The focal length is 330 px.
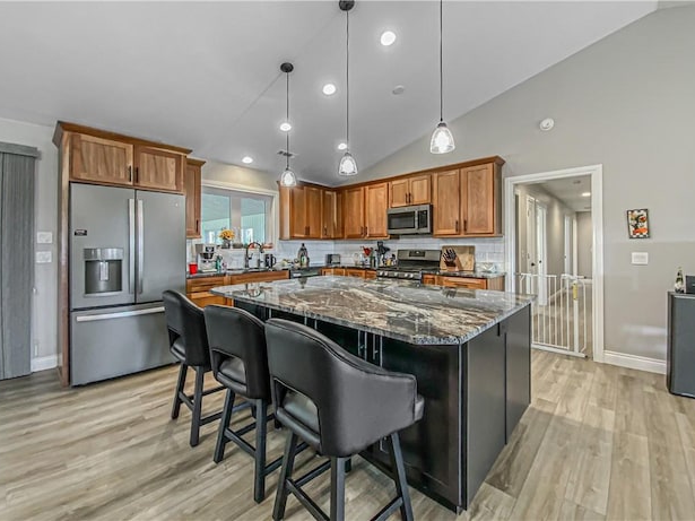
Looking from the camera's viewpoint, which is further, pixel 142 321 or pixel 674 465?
pixel 142 321

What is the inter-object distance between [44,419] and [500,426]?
10.6 feet

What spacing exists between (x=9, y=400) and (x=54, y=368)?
2.37ft

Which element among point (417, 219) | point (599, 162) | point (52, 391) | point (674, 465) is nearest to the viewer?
point (674, 465)

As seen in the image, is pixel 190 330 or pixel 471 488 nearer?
pixel 471 488

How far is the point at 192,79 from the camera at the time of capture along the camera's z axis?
3109 mm

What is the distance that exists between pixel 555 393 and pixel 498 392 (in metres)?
1.42

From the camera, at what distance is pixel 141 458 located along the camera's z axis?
6.63 feet

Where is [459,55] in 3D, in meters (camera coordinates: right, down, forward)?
(1.20, -2.19, 3.50)

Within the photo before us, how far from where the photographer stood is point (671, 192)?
3231mm

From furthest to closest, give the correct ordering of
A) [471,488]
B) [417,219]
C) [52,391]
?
[417,219], [52,391], [471,488]

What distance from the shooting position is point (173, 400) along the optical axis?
9.01 ft

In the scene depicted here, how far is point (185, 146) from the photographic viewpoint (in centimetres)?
398

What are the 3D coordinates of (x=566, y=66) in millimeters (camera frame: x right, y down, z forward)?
(2552, -2264, 3806)

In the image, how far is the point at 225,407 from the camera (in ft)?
6.63

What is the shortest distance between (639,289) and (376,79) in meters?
3.59

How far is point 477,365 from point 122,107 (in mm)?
3739

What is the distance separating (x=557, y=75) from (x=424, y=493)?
14.9ft

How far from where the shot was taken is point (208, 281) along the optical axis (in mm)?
4119

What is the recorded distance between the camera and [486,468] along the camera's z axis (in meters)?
1.74

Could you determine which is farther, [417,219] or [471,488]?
[417,219]

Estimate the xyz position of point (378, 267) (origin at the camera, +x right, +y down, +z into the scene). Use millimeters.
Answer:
(520, 113, 5579)

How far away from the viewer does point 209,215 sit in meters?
4.92
